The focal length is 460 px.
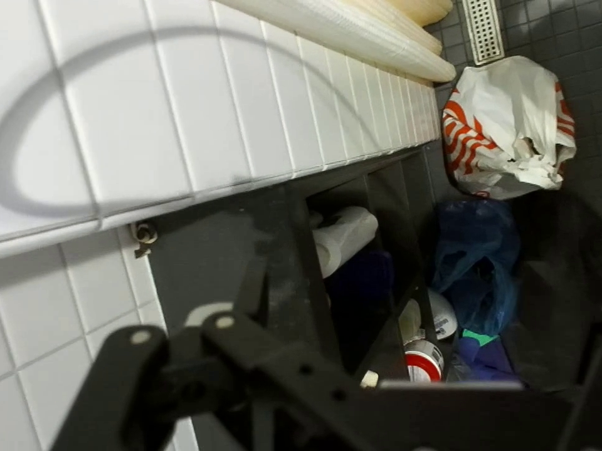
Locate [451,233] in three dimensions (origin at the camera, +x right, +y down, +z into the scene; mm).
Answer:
(398, 22, 1210)

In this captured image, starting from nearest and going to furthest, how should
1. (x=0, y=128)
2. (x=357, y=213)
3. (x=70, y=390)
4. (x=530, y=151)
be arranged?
(x=0, y=128)
(x=70, y=390)
(x=357, y=213)
(x=530, y=151)

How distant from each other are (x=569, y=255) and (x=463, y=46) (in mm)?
618

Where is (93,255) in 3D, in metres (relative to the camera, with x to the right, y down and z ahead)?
(-0.231, 0.034, 0.518)

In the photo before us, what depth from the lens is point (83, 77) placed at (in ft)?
0.76

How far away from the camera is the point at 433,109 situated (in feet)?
4.12

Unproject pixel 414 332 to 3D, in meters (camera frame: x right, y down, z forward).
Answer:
(0.239, 0.227, 0.967)

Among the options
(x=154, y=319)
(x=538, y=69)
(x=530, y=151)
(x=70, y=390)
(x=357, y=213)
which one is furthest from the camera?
(x=538, y=69)

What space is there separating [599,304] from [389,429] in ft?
4.20

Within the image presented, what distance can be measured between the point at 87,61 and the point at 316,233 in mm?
416

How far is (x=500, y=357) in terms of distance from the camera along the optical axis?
1.35 m

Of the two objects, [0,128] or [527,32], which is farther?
[527,32]

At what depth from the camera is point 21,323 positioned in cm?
43.5

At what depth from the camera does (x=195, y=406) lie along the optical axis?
113 millimetres

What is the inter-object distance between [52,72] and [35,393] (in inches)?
13.72

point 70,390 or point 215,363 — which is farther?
point 70,390

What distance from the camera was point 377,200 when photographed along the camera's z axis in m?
0.98

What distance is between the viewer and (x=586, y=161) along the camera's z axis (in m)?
1.16

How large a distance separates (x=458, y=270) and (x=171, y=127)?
836mm

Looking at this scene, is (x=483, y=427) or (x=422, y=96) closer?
(x=483, y=427)

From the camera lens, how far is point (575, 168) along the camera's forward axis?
3.859ft

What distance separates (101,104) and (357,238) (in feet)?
1.61

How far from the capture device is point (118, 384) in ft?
0.30
